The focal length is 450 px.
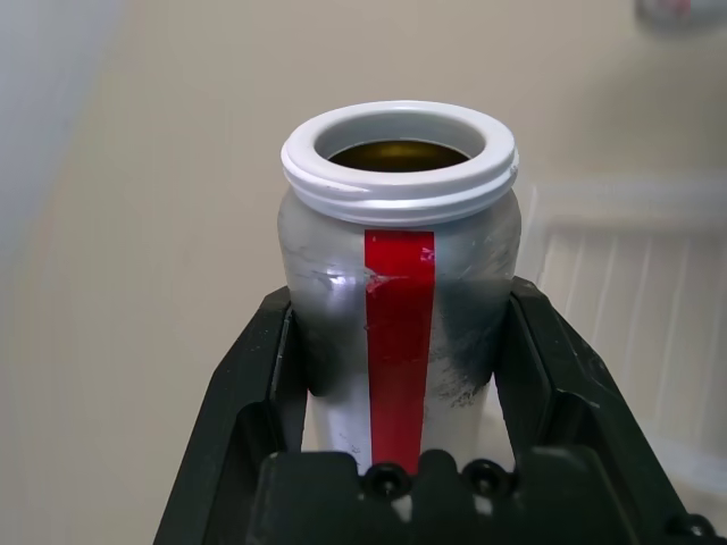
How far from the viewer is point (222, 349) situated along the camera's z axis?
13.01 inches

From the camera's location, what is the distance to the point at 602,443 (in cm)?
7.0

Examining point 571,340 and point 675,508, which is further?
point 571,340

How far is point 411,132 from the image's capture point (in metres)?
0.100

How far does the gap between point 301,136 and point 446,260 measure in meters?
0.039

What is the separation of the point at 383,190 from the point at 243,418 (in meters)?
0.045

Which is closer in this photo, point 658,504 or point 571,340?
point 658,504

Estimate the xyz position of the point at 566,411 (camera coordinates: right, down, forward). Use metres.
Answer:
(0.036, 0.024, 0.079)

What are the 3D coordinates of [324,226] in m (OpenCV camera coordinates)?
(-0.008, -0.009, 0.082)

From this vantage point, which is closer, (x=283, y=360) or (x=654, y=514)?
(x=654, y=514)

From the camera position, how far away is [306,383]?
0.111m

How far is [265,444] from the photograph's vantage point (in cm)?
8.2

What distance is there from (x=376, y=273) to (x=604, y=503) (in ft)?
0.156

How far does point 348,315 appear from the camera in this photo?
8.7cm

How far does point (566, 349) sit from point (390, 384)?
36 millimetres

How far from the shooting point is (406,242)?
79mm

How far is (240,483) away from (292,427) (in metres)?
0.019

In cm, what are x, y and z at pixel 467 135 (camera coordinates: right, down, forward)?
(2.1, -2.9, 9.3)

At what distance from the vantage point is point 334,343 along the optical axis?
3.70 inches

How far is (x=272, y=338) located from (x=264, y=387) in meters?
0.015

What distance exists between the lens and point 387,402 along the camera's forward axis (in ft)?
0.321
